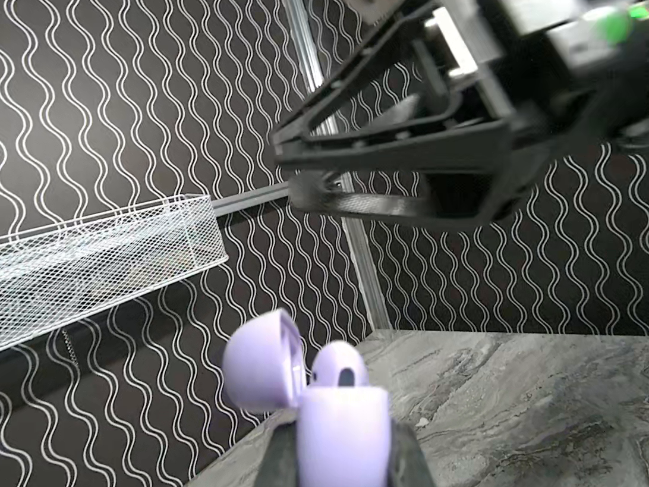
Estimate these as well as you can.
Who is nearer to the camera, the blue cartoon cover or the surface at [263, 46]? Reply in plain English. I don't see any blue cartoon cover in this image.
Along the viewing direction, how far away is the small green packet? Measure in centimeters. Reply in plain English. This photo doesn't show any small green packet.
What distance is the surface at [107, 12] from the camera at? Measure in centimeters. Reply in plain English. It's roughly 72.6 centimetres from the lens.
